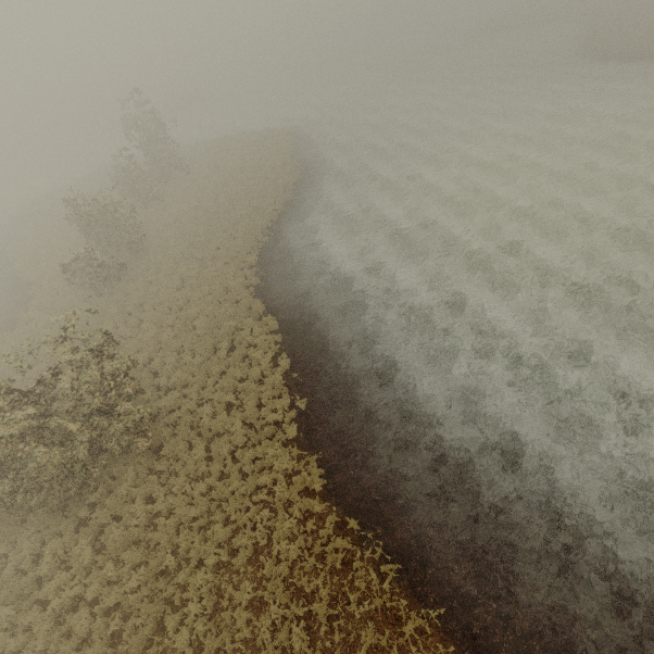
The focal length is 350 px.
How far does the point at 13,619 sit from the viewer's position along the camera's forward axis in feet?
34.5

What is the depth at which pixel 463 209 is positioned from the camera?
870 inches

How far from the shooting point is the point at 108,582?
10.8 m

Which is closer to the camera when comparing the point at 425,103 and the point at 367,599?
the point at 367,599

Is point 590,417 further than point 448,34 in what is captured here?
No

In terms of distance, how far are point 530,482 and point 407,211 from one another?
58.6ft

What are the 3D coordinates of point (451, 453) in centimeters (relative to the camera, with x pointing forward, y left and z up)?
(1139, -411, -418)

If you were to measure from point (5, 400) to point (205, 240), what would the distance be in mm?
16534

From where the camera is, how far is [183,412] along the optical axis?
48.0ft

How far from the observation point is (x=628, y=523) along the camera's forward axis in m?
9.18

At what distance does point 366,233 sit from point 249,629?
1963 centimetres

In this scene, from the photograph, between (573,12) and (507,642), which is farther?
(573,12)

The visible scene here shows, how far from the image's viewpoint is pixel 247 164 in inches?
1362

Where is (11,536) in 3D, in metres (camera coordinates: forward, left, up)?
(12.23, 10.99, -7.29)

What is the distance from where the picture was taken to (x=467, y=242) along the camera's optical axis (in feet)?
63.9

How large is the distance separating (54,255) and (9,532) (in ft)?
79.7

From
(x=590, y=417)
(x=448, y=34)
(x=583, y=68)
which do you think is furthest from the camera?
(x=448, y=34)

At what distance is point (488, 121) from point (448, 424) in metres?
31.2

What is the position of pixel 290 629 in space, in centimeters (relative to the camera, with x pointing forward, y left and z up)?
(906, 94, -790)

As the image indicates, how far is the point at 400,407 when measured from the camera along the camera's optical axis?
42.5 feet

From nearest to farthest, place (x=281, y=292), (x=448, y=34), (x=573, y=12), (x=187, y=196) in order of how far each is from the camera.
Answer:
(x=281, y=292)
(x=187, y=196)
(x=573, y=12)
(x=448, y=34)
